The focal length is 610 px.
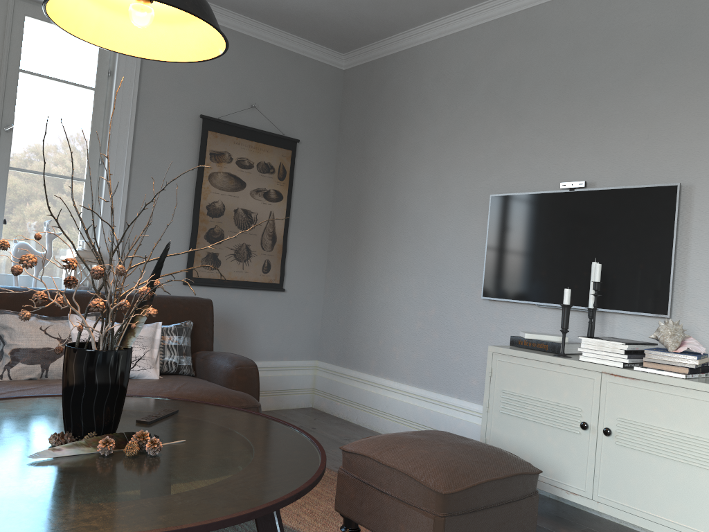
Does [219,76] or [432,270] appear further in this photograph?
[219,76]

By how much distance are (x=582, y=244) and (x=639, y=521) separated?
1.33m

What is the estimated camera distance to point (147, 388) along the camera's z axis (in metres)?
2.76

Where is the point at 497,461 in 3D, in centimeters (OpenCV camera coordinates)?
(50, 69, 213)

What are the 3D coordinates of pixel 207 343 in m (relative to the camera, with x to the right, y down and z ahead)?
(-0.84, 0.47, 3.52)

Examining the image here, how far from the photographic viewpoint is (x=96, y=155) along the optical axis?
3.74 meters

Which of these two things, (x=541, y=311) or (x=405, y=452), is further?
(x=541, y=311)

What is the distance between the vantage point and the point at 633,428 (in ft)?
7.66

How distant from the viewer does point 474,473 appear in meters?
2.01

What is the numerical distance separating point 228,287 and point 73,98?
1523mm

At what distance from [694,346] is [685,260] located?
1.70 ft

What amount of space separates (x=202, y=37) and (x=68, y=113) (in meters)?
2.11

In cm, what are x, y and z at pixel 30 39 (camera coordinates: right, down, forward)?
(-185, -127, 350)

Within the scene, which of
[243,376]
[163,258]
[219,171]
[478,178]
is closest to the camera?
[163,258]

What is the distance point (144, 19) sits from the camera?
174 cm

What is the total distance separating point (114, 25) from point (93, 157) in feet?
6.55

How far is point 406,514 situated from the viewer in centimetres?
199

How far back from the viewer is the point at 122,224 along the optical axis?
378cm

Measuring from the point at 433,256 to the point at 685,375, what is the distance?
6.15 feet

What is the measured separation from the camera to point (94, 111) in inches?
147

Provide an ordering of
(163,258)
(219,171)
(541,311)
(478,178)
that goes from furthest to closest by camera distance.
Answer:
(219,171)
(478,178)
(541,311)
(163,258)

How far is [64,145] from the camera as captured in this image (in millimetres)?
3633

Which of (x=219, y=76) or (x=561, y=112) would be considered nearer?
(x=561, y=112)
